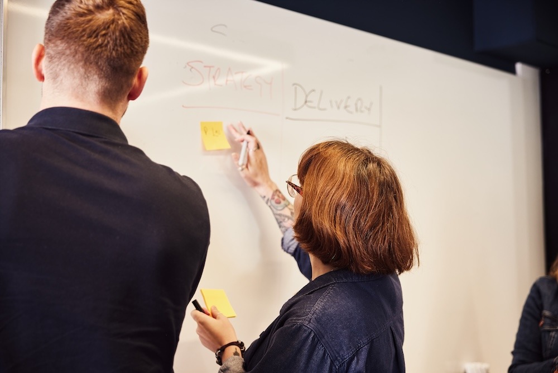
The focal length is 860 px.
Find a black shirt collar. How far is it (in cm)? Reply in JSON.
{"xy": [78, 123], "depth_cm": 134.4}
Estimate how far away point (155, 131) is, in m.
1.938
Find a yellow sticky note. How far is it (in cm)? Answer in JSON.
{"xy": [217, 301], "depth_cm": 192.7}
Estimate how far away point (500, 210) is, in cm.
278.2
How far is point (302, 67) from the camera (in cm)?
221.0
